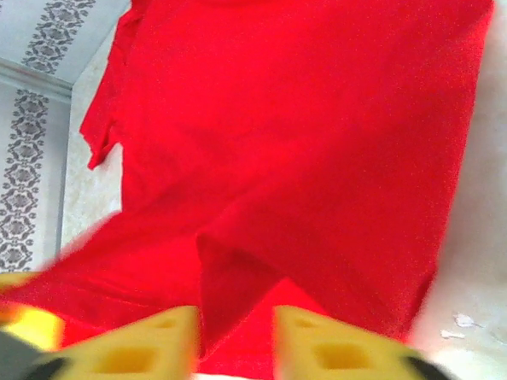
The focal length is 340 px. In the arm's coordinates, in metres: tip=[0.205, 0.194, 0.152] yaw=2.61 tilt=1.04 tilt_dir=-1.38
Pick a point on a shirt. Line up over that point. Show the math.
Shirt: at (301, 114)
Spot straight below the gripper: (409, 302)
Offset right in the picture ≈ -0.066 m
Offset up in the picture ≈ 0.134 m
Picture right, in the arm's axes = (cos(yaw), sin(yaw)) = (cos(2.61), sin(2.61)) = (-0.862, 0.507)
Picture up, in the arm's axes = (-sin(yaw), cos(yaw)) = (-0.507, -0.862)
Move = offset right × picture right + offset up × picture up = -0.066 × (-0.862, 0.507) + 0.134 × (-0.507, -0.862) = (-0.011, -0.149) m
Goal = tip + move = (0.205, 0.194) + (-0.011, -0.149) = (0.194, 0.045) m
Length of the move = √((-0.011)² + (-0.149)²) = 0.149 m
Lined up already (within 0.02 m)? 0.149 ≥ 0.02, so no
